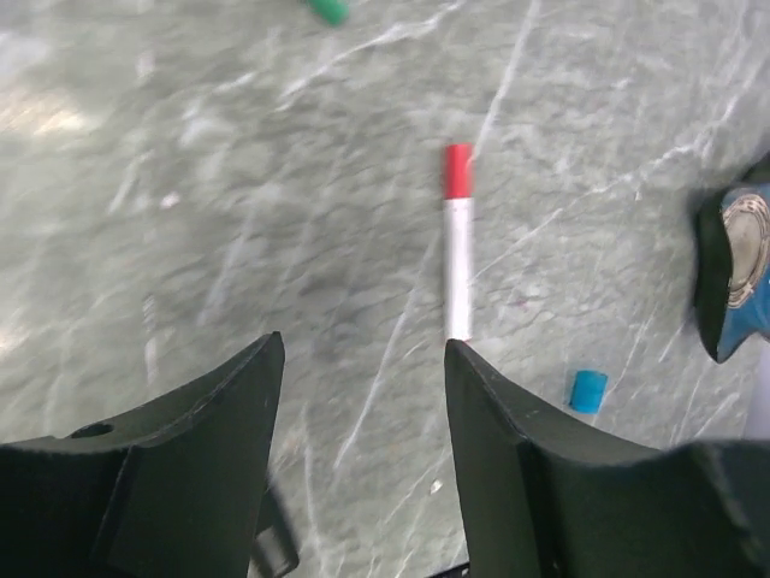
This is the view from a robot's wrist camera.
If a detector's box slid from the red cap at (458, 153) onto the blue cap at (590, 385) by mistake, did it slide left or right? right
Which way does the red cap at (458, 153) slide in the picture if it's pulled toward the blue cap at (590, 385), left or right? right
